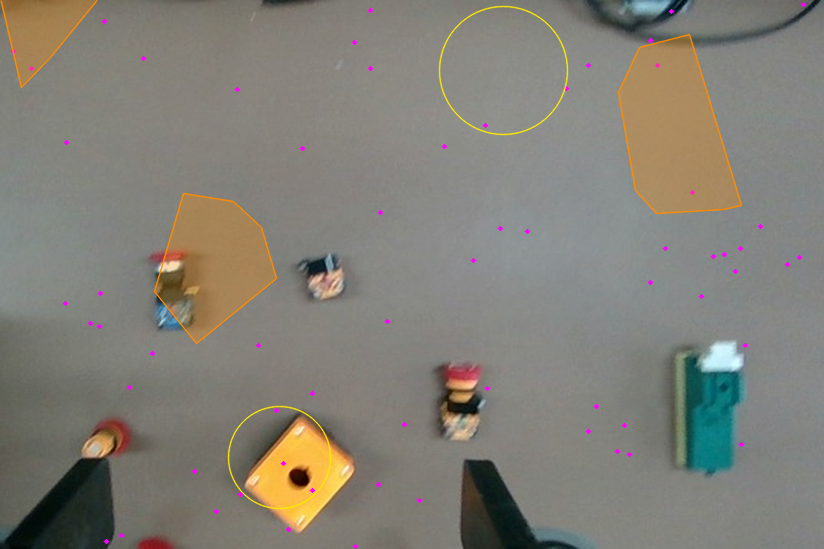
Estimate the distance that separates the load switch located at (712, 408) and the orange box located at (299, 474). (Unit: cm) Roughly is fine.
42 cm
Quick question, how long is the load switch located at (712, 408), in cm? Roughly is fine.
13 cm
